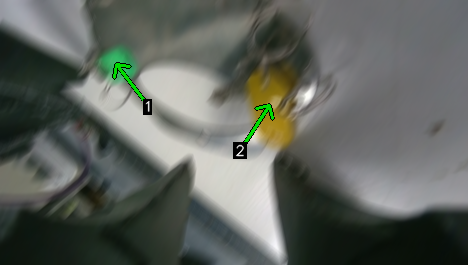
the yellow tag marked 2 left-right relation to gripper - Right.
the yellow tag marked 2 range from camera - 11 cm.
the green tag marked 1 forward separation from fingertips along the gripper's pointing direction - 7 cm.
